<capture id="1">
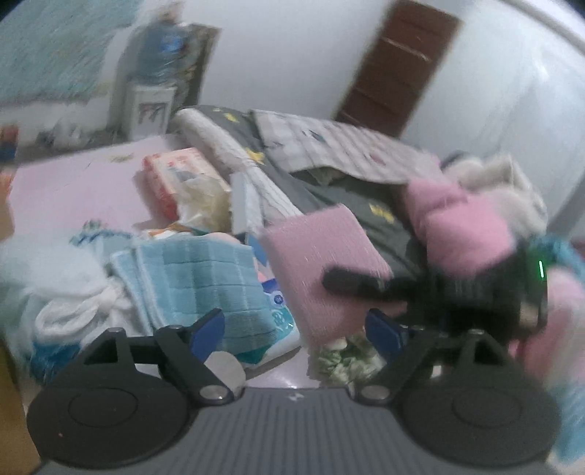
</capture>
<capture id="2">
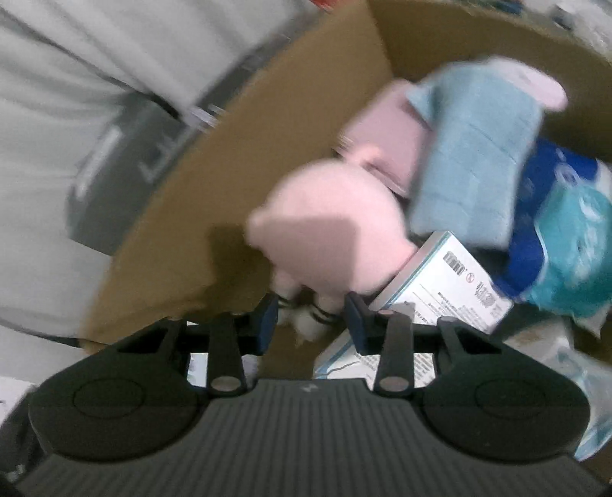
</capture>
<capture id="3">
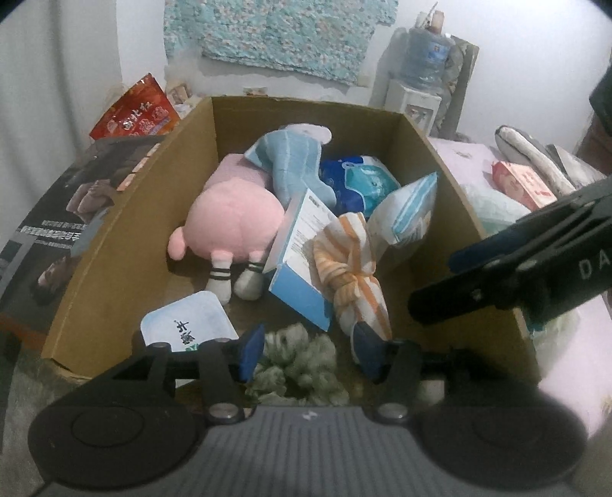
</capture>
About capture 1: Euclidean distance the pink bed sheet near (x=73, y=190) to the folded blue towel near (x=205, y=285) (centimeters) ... 36.0
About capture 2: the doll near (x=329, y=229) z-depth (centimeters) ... 15.0
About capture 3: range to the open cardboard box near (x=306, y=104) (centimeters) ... 36.3
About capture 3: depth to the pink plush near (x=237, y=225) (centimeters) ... 25.1
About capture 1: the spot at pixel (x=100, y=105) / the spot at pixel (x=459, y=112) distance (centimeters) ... 286.6
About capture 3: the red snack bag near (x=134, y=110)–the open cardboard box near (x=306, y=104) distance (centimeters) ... 119.8
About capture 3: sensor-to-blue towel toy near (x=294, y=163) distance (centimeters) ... 34.7
